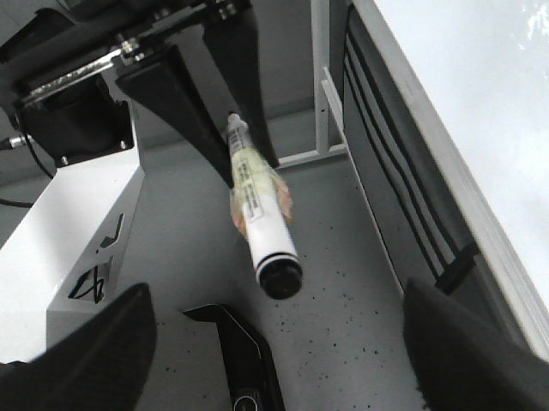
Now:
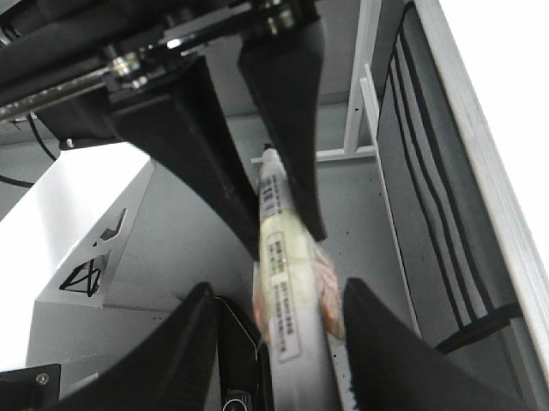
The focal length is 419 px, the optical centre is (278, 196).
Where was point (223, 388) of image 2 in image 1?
[232, 388]
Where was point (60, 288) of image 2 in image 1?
[69, 296]
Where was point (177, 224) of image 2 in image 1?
[167, 243]
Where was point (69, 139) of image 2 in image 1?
[63, 157]
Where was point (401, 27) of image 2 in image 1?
[348, 27]
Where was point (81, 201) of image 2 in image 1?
[80, 212]
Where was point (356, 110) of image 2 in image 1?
[322, 111]
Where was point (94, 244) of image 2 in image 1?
[97, 251]
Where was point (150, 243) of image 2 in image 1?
[142, 265]
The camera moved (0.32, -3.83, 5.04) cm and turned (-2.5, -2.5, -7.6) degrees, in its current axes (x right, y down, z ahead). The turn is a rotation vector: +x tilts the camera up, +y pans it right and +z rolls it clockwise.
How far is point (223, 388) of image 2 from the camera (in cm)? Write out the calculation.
Match in image 1: (232, 388)
Lens distortion: small
Corrected for the turn = (232, 388) rotated by (2.5, 2.5, 7.6) degrees = (228, 359)
Shift in y = 359 - 388 = -29 px
Pixels from centre = 359 - 196 = 163 px
Depth = (focal length * move down - pixels from centre * move ahead) / shift = (419 * (-3.83) - 163 * 5.04) / (-29) = (-1604.77 - 821.52) / (-29) = -2426.29 / (-29) = 83.7 cm
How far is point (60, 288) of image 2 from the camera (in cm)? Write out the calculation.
Match in image 1: (69, 296)
Lens distortion: small
Corrected for the turn = (69, 296) rotated by (2.5, 2.5, 7.6) degrees = (83, 249)
Shift in y = 249 - 288 = -39 px
Pixels from centre = 249 - 196 = 53 px
Depth = (focal length * move down - pixels from centre * move ahead) / shift = (419 * (-3.83) - 53 * 5.04) / (-39) = (-1604.77 - 267.12) / (-39) = -1871.89 / (-39) = 48.0 cm
